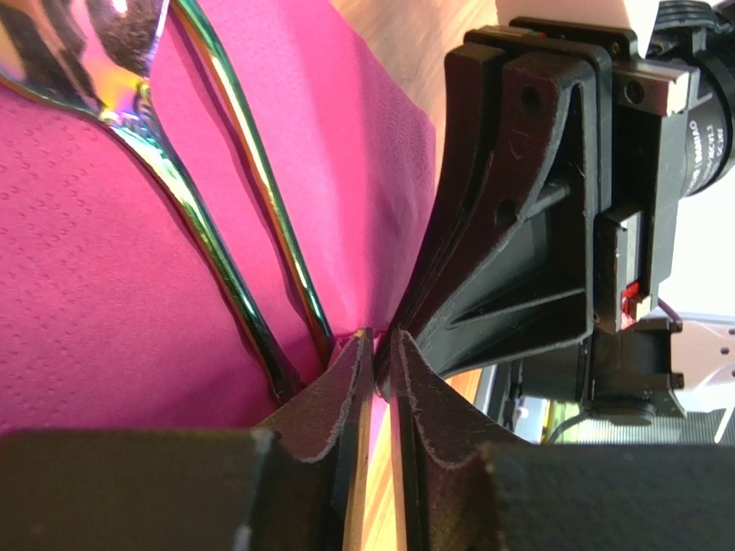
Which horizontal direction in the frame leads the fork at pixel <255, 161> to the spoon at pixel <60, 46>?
Left

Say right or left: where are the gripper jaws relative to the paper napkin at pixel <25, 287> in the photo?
Right

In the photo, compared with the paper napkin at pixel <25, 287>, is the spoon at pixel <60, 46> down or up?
Up

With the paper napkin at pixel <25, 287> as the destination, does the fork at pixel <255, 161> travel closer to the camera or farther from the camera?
Closer

